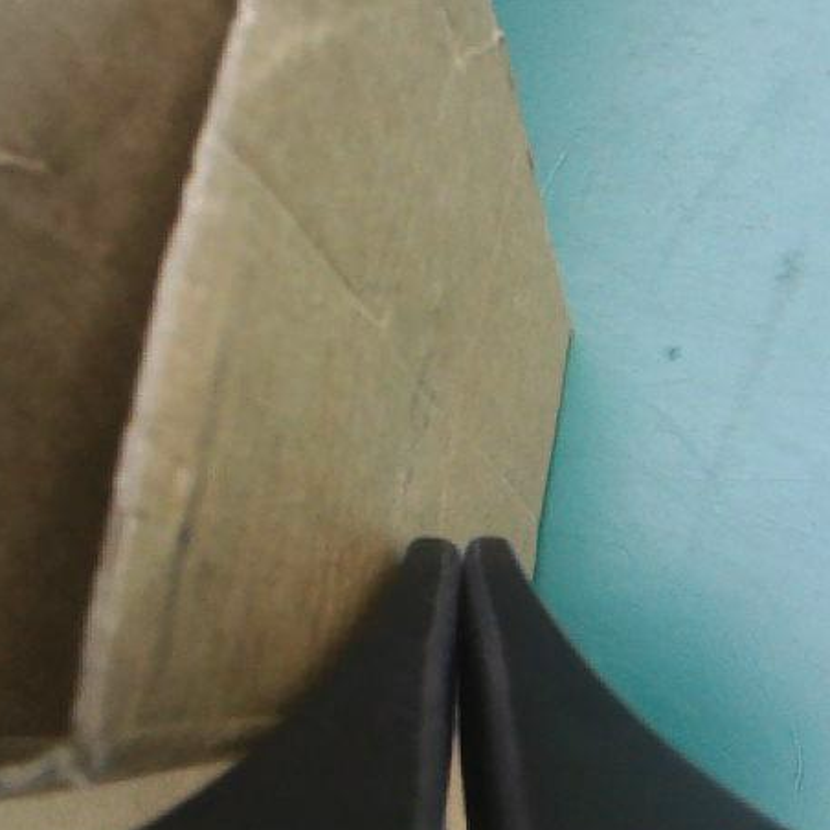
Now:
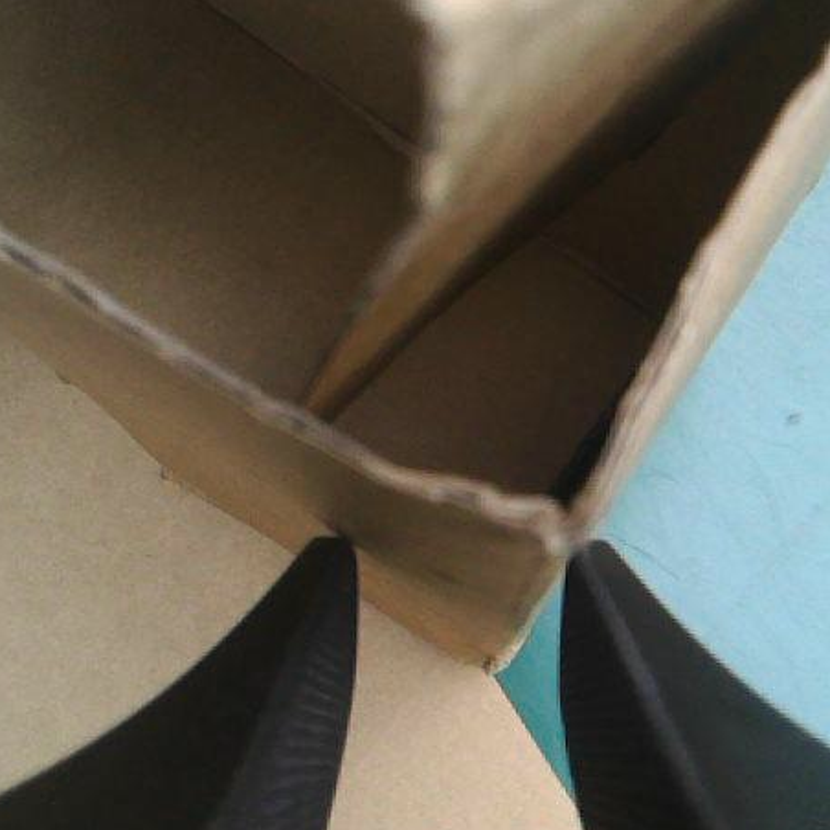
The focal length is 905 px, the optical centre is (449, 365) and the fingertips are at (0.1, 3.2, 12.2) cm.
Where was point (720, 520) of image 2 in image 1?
[644, 476]
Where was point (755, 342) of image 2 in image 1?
[613, 295]
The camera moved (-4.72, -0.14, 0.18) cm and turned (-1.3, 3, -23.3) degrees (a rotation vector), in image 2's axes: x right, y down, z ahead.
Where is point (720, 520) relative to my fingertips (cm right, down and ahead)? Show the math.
Match in image 1: (644, 476)
Lens distortion: small
Corrected for the turn = (644, 476) rotated by (1.3, -3, 23.3) degrees = (541, 513)
Shift in x = 541 − 720 = -179 px
Pixels from centre = 541 − 449 = 92 px
Depth = (focal length × move right − pixels from centre × move ahead) ÷ shift = (905 × (-4.72) − 92 × 0.18) ÷ (-179) = (-4271.6 − 16.56) ÷ (-179) = -4288.16 ÷ (-179) = 24.0 cm
Right of the camera = (x − centre x) × depth ÷ focal length = (720 − 449) × 24.0 ÷ 905 = 7.2 cm
Down from the camera = (y − centre y) × depth ÷ focal length = (520 − 365) × 24.0 ÷ 905 = 4.1 cm
Offset = (right, down, depth) − fingertips = (7.2, 4.1, 24.0) − (0.1, 3.2, 12.2) = (7.1, 0.9, 11.8) cm
If I closed now, would that point be between the fingertips? no
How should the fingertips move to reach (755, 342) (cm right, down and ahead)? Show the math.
Match in image 1: (613, 295)
Lens distortion: small
Corrected for the turn = (613, 295) rotated by (1.3, -3, 23.3) degrees = (584, 336)
Shift in x = 584 − 755 = -171 px
Pixels from centre = 584 − 449 = 135 px
Depth = (focal length × move right − pixels from centre × move ahead) ÷ shift = (905 × (-4.72) − 135 × 0.18) ÷ (-171) = (-4271.6 − 24.3) ÷ (-171) = -4295.9 ÷ (-171) = 25.1 cm
Right of the camera = (x − centre x) × depth ÷ focal length = (755 − 449) × 25.1 ÷ 905 = 8.5 cm
Down from the camera = (y − centre y) × depth ÷ focal length = (342 − 365) × 25.1 ÷ 905 = -0.6 cm
Offset = (right, down, depth) − fingertips = (8.5, -0.6, 25.1) − (0.1, 3.2, 12.2) = (8.4, -3.8, 12.9) cm
If I closed now, would that point be between the fingertips? no
